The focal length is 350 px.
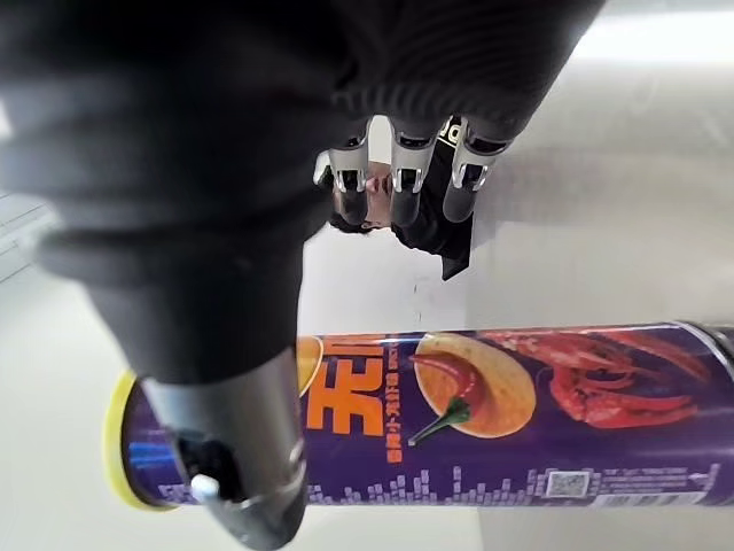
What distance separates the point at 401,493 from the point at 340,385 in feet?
0.12

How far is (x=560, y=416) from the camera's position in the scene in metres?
0.10

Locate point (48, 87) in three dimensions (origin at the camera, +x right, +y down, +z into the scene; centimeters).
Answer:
(-3.5, -2.3, 3.9)

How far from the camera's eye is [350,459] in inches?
4.17

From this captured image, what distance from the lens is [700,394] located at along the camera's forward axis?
10.3cm

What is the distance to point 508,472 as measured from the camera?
0.340 feet

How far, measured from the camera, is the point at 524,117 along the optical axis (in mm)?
84

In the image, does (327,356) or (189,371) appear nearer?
(189,371)

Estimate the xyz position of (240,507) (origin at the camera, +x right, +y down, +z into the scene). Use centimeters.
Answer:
(-2.5, 4.7, 7.5)

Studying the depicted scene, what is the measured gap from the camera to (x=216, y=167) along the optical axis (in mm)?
46

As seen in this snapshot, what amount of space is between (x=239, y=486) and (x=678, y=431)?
0.403 feet

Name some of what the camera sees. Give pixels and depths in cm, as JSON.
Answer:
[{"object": "chips can", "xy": [458, 413], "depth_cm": 10.5}]

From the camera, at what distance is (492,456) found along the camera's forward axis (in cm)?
10.3

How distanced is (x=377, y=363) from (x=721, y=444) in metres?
0.10

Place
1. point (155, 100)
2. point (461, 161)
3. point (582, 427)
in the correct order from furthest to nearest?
point (461, 161), point (582, 427), point (155, 100)

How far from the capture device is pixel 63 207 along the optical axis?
47mm

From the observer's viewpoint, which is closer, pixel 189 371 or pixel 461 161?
pixel 189 371

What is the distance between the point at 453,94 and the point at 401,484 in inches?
4.16
